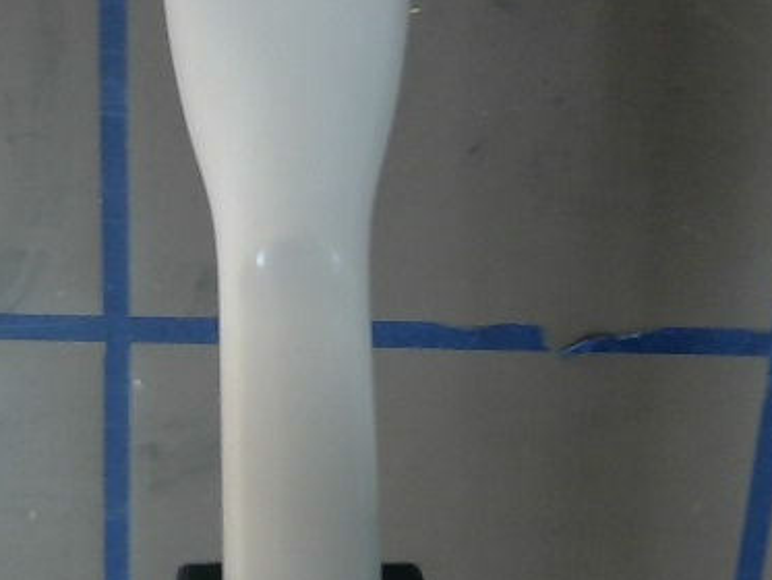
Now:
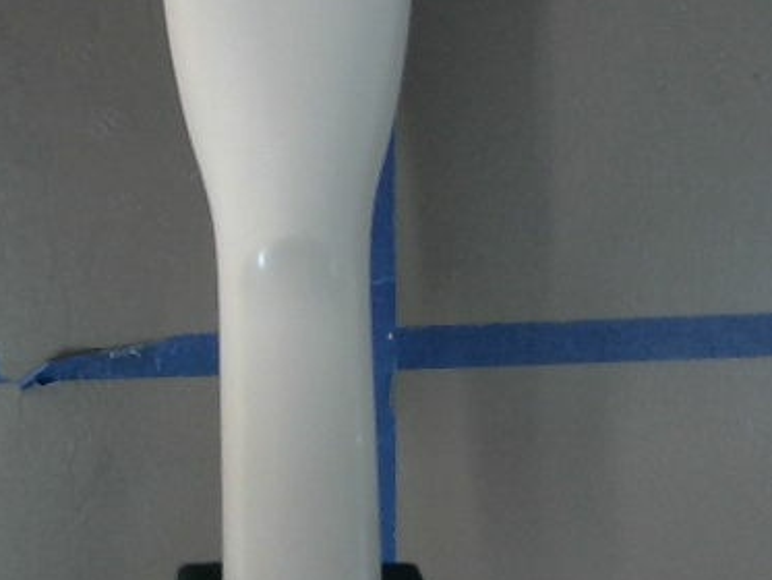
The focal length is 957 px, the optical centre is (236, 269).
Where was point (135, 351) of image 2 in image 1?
[637, 335]
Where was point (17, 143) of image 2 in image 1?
[583, 203]
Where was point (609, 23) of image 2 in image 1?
out of view
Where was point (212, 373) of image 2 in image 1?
[680, 351]
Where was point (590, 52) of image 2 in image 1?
out of view
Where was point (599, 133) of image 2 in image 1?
out of view
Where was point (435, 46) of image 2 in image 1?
out of view
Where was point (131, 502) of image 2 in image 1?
[616, 430]
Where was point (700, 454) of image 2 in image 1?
out of view
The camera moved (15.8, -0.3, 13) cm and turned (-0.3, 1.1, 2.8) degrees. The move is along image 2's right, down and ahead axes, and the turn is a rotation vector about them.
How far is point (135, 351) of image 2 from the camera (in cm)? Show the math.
Same point in image 1: (637, 335)
Lens distortion: small
With the camera's turn undone = (637, 335) rotated by (0.3, -1.1, -2.8) degrees = (618, 310)
Shift in x = 618 - 135 = 483 px
Pixels from centre = 618 - 236 = 382 px
Depth = (focal length × move right - pixels from centre × move ahead) / shift = (957 × 15.8 - 382 × 13) / 483 = (15120.6 - 4966) / 483 = 10154.6 / 483 = 21.0 cm
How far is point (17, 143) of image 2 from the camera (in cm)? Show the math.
Same point in image 1: (583, 203)
Lens distortion: small
With the camera's turn undone = (583, 203) rotated by (0.3, -1.1, -2.8) degrees = (559, 182)
Shift in x = 559 - 17 = 542 px
Pixels from centre = 559 - 236 = 323 px
Depth = (focal length × move right - pixels from centre × move ahead) / shift = (957 × 15.8 - 323 × 13) / 542 = (15120.6 - 4199) / 542 = 10921.6 / 542 = 20.2 cm
